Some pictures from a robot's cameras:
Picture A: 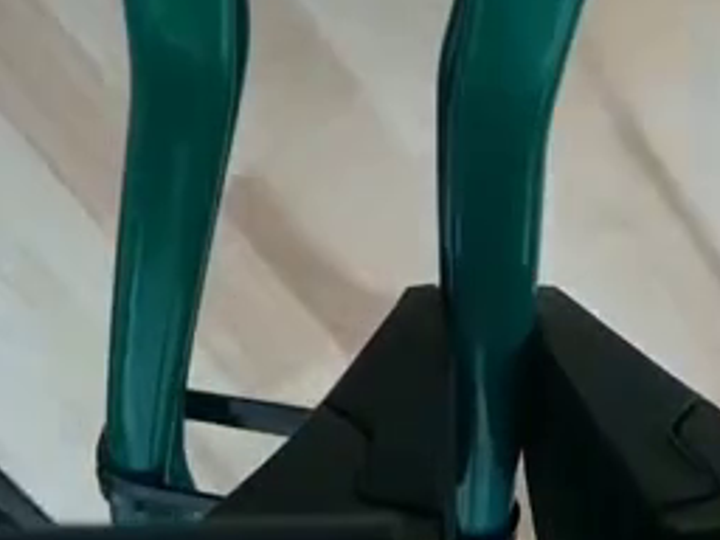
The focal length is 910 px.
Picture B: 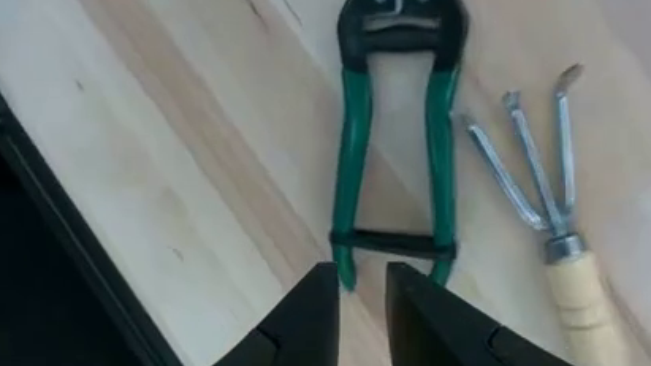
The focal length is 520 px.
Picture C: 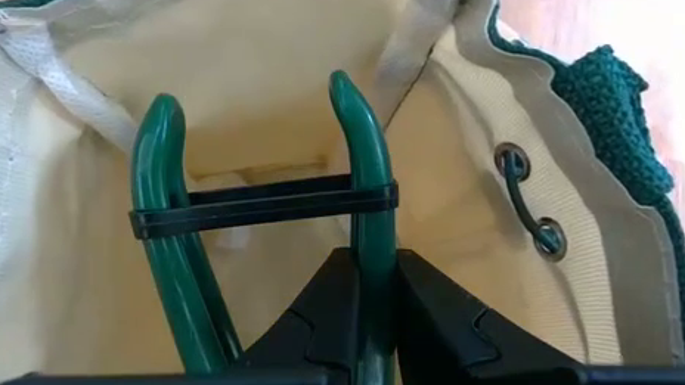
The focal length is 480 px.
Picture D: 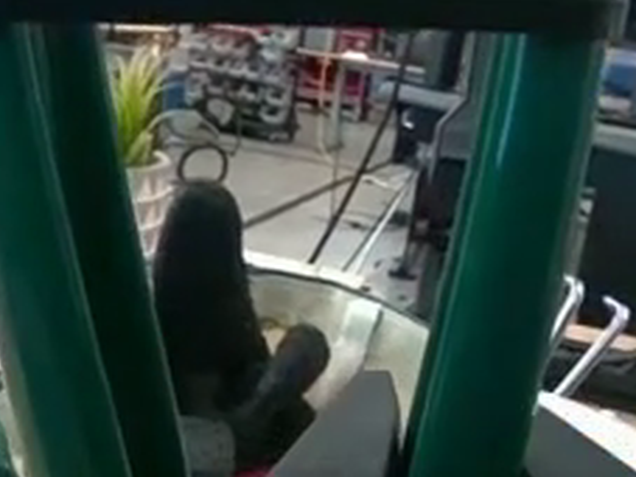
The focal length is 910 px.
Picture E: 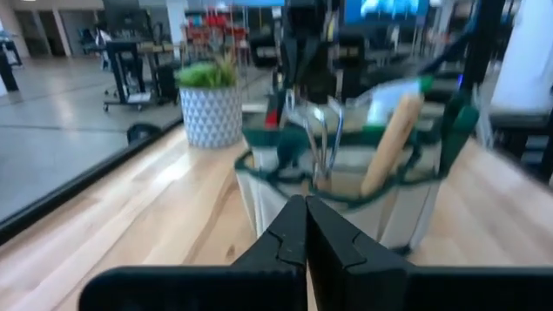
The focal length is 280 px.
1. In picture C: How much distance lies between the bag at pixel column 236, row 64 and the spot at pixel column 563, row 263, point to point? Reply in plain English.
The distance is about 89 millimeters.
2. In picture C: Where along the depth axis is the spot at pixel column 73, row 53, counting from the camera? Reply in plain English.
I'd estimate 95 millimeters.
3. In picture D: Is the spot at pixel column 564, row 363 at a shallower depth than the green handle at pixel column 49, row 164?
No
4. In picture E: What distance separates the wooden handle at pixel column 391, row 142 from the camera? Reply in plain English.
The depth is 194 millimeters.
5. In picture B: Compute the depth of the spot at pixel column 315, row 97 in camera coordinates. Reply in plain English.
208 millimeters from the camera.
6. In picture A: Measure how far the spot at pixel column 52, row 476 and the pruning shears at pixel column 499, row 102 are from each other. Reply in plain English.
Around 203 millimeters.
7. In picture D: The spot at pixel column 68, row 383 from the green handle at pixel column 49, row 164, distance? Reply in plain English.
About 19 millimeters, straight-line.
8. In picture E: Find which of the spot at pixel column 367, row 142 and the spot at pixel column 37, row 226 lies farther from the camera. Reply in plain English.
That's the spot at pixel column 37, row 226.
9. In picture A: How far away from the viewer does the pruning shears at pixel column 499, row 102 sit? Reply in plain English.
Its depth is about 83 millimeters.
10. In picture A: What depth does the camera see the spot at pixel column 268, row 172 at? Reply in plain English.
Roughly 202 millimeters.
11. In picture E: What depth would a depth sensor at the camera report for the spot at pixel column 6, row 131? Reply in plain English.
Roughly 2878 millimeters.
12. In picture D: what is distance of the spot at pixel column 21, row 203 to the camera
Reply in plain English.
The spot at pixel column 21, row 203 sits about 77 millimeters away.
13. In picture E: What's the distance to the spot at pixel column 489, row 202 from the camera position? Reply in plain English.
The spot at pixel column 489, row 202 sits about 306 millimeters away.
